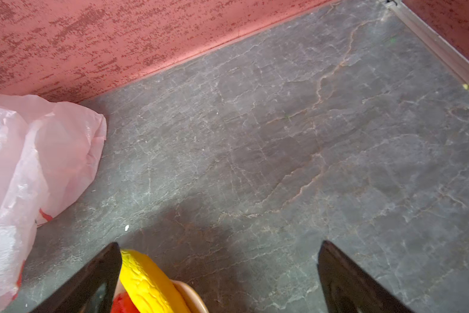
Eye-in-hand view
Estimate the left/right move needed to align the gripper with the bag at 33,141. I need it in millimetres. Format: JSON Count right as positive.
=> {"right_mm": -222}
Estimate how much forward motion is left before the fingertips draw level with the bag at 33,141. I need it in millimetres. Format: JSON
=> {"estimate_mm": 162}
